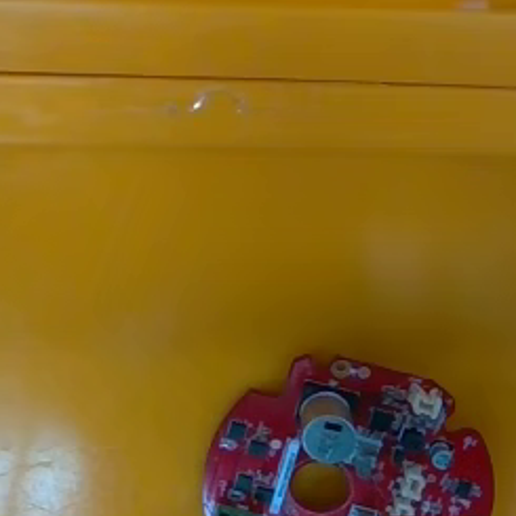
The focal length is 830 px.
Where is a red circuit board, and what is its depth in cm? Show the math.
Location: (403, 451)
Edges: (205, 489), (485, 448)
Apparent span = sqrt((485 - 205)**2 + (489 - 448)**2) = 283 px
Physical span ~ 8.9 cm
Distance from the camera = focal length * physical span / apparent span = 830 * 8.9 / 283 = 26.1 cm
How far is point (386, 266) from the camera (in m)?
0.254
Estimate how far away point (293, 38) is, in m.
0.169
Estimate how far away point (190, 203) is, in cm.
24.7
